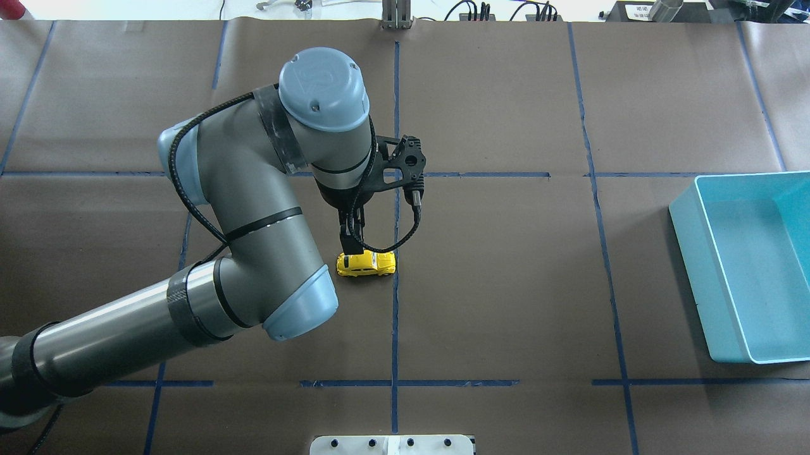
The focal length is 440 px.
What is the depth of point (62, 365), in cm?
41.3
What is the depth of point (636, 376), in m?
0.76
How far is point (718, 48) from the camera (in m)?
1.02
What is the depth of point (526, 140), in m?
0.93
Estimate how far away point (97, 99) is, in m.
0.95
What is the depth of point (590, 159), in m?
0.91
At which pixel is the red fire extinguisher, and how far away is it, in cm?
(9, 9), 114.1 cm
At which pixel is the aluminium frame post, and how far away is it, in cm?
(395, 14), 99.2 cm
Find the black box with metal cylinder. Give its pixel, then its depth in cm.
(638, 11), 110.2 cm
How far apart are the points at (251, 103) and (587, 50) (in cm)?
87.8
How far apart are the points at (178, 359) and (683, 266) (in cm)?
92.9
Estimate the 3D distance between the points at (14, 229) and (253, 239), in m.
0.77
